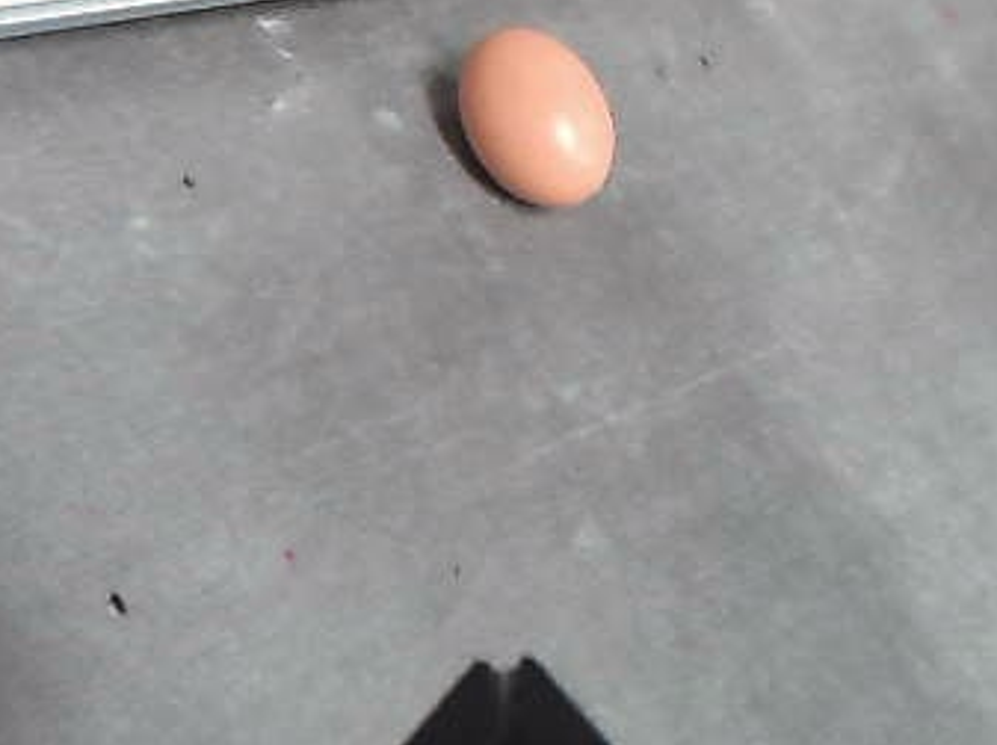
Quick check: width of the egg? 48 mm
